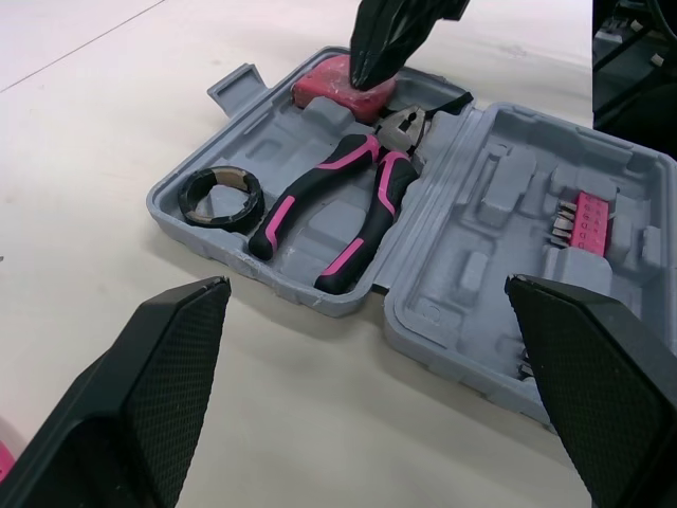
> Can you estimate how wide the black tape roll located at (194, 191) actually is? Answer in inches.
around 1.7 in
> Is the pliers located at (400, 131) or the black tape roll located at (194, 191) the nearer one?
the black tape roll
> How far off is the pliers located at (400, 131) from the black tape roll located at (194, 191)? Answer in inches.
around 5.0 in
